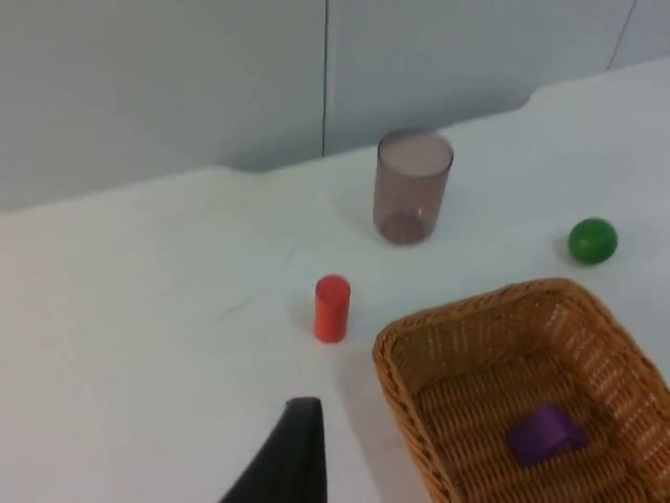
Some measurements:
Operator: For a product photo, which of the translucent purple cup or the red cylinder at pixel (333, 290) would fit in the smaller light tent?
A. the red cylinder
B. the translucent purple cup
Robot: A
Operator: Would swinging the camera right bring the green ball closer to the middle of the image?
A. no
B. yes
Robot: B
Operator: From the camera's view, which side of the green ball should you push, right or left, to slide it away from the red cylinder at pixel (333, 290)?
A. left
B. right
Robot: A
Operator: If this photo were rotated 180 degrees, would the basket at pixel (471, 366) end up right of centre?
A. yes
B. no
Robot: B
